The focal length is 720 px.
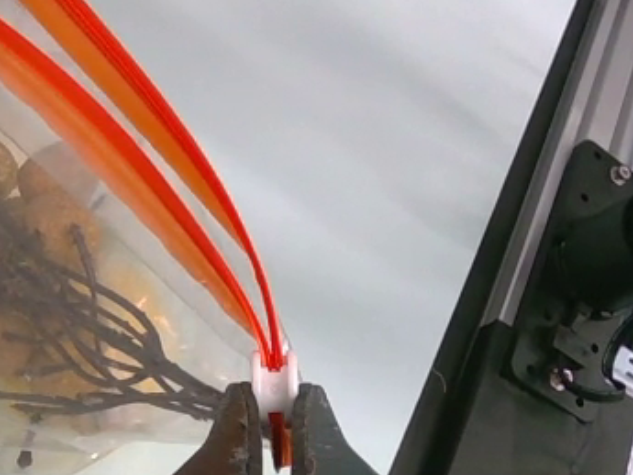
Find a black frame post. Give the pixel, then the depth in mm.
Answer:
[477, 404], 419 mm

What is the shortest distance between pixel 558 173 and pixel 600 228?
7.3 cm

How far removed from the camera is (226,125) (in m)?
0.416

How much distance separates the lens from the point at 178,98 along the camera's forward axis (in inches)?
16.13

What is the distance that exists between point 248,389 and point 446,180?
1.172 feet

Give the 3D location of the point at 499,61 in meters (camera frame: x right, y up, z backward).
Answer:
(0.132, 0.125, -0.537)

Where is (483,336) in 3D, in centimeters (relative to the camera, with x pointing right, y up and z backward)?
(10.4, -6.2, -44.7)

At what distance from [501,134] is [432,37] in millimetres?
82

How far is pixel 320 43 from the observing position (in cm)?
46.8

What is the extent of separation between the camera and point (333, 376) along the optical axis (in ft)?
1.273

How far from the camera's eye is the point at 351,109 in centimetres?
46.0

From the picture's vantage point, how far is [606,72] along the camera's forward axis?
582mm

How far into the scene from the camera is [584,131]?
544mm

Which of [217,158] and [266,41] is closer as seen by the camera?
[217,158]

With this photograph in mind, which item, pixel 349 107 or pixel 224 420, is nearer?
pixel 224 420

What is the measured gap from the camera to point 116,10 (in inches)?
16.24

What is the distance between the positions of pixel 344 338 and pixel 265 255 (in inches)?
2.51
